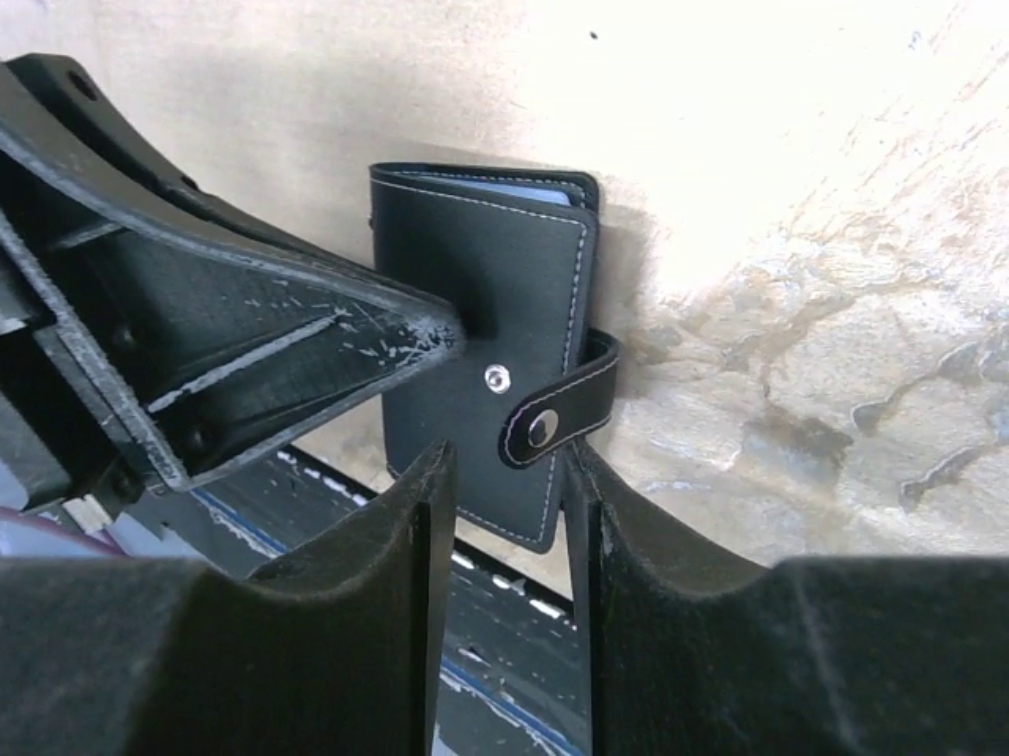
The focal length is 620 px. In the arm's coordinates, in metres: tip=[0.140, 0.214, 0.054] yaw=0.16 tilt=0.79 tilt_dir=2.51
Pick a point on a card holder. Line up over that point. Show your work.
Card holder: at (495, 240)
Going straight down, the gripper lands at: (597, 396)
Gap right in the image ≈ -0.023 m
Gap up in the image ≈ 0.046 m
Image right, in the arm's axes = (cos(yaw), sin(yaw)) = (cos(0.16), sin(0.16)) = (0.987, 0.159)
Image up, in the arm's axes = (-sin(yaw), cos(yaw)) = (-0.159, 0.987)
Move = gap right × image right + gap up × image up = -0.023 × (0.987, 0.159) + 0.046 × (-0.159, 0.987) = (-0.030, 0.042) m
Target = tip + move = (0.140, 0.214) + (-0.030, 0.042) = (0.110, 0.256) m
Distance to move = √((-0.030)² + 0.042²) = 0.052 m
Lined up before the move (within 0.02 m)? 0.052 ≥ 0.02, so no
